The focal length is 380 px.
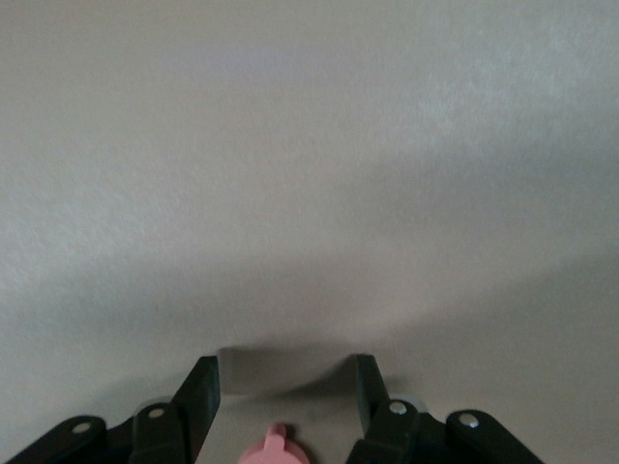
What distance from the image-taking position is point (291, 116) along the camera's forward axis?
15.2cm

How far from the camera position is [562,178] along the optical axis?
147 mm

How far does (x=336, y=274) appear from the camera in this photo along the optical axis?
0.510ft

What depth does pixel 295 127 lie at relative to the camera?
0.498 feet

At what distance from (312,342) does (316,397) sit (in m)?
0.025

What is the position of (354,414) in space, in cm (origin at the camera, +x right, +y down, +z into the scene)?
(1.8, 7.8, 16.0)

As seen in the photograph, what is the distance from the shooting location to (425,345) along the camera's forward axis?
0.156 meters

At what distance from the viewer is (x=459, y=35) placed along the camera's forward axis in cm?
14.5

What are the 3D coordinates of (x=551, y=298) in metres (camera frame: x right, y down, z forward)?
(0.098, 0.026, 0.151)

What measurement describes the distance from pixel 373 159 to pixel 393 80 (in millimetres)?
32

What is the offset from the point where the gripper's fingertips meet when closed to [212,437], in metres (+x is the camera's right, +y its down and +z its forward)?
(-0.033, 0.031, 0.002)

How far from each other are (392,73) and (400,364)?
0.119 metres

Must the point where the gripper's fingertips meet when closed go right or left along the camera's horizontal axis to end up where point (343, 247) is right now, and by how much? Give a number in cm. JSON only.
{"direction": "right", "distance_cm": 2.4}

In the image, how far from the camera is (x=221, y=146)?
6.08 inches

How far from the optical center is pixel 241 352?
161 millimetres

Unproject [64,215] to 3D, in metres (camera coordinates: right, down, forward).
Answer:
(-0.107, -0.008, 0.161)

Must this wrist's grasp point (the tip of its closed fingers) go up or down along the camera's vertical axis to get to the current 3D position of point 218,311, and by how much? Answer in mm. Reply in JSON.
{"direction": "up", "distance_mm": 26}

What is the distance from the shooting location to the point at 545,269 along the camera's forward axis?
150 millimetres

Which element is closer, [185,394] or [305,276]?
[185,394]

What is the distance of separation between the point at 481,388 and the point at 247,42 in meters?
0.172

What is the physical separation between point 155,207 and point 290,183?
5.9 centimetres

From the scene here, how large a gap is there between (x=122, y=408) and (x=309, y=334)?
0.092m

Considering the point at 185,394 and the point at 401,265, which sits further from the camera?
the point at 401,265

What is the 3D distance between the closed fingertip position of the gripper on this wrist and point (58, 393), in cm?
10.5
